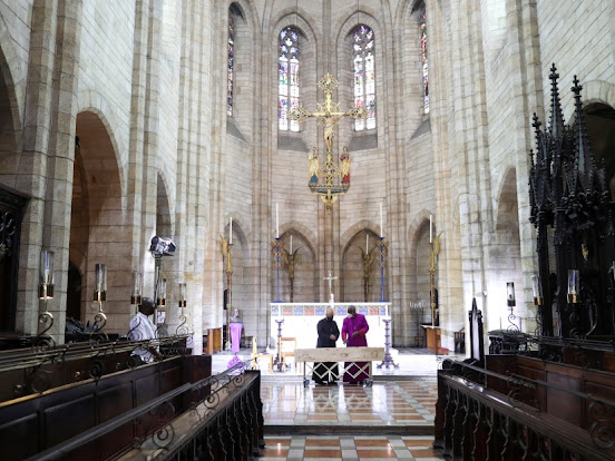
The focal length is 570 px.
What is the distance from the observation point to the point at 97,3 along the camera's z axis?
9544mm

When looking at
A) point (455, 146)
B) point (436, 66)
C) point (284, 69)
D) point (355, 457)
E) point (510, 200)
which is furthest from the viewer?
point (284, 69)

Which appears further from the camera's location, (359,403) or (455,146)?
(455,146)

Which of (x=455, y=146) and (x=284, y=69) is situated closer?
(x=455, y=146)

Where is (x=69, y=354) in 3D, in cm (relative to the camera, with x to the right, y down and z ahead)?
(-206, 108, 497)

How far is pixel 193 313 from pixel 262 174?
355 inches

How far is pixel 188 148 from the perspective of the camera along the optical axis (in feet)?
52.7

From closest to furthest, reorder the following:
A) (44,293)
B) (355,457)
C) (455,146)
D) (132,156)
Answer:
(355,457)
(44,293)
(132,156)
(455,146)

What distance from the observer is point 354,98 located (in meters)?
24.5

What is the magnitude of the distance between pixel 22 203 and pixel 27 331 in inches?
62.8

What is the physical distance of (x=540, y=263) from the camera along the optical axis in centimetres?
892

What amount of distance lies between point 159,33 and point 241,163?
390 inches

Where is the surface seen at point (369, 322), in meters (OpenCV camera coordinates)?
(1.61, 2.39, 14.63)

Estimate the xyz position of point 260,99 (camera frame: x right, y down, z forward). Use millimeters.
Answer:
(-1913, -5322, 23314)

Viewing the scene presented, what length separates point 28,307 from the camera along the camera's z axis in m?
7.14

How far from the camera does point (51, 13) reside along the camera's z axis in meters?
7.89

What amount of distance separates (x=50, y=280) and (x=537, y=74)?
949 centimetres

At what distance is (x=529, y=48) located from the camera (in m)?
11.3

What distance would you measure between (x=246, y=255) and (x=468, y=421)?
17771mm

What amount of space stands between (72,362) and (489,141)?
12384 mm

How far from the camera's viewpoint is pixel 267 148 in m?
22.9

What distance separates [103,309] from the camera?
10621 mm

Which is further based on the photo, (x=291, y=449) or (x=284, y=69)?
(x=284, y=69)
